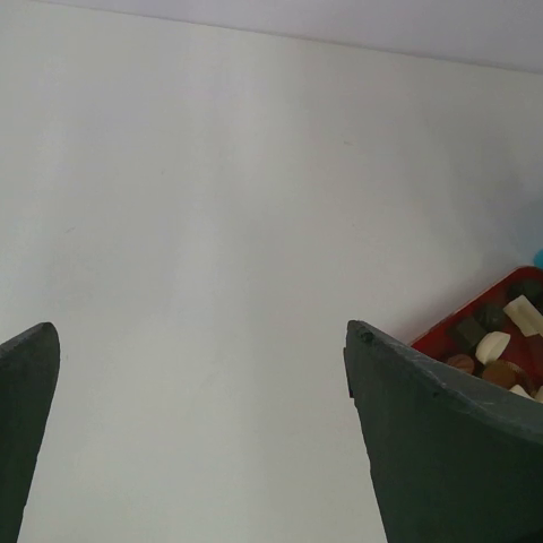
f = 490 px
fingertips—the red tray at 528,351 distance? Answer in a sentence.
I'd put it at 44.1 cm.
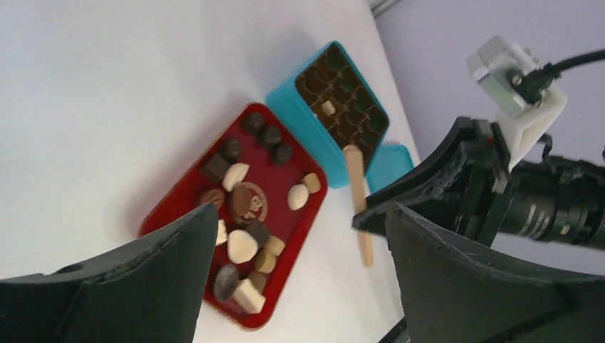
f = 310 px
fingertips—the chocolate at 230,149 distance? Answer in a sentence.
I'd put it at 22.2 cm.
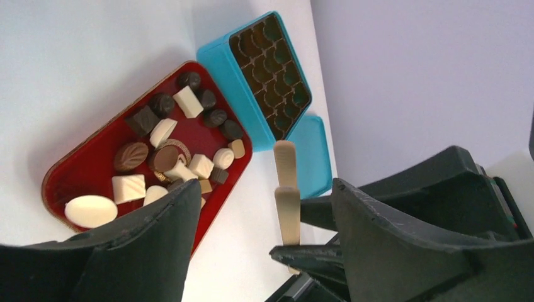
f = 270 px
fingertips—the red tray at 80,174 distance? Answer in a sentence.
I'd put it at 18.9 cm.
